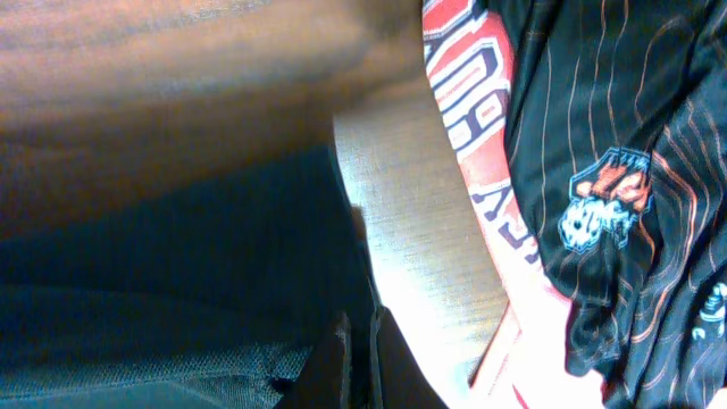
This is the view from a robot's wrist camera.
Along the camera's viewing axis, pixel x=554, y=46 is 14.5 cm out.
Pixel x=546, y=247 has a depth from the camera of 19.7 cm.
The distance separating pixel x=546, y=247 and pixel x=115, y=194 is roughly 23.1 cm.
